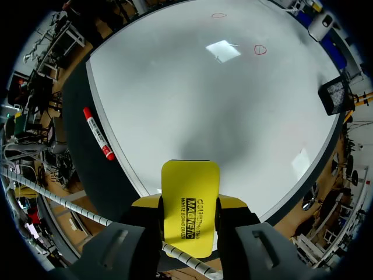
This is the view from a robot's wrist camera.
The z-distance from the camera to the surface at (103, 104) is 7.5 in.
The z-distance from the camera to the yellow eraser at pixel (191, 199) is 3.5 in.
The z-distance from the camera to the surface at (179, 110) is 7.1 in.
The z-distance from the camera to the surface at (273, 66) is 6.7 in.
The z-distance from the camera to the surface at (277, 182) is 6.5 in.
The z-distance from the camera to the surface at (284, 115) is 6.5 in.
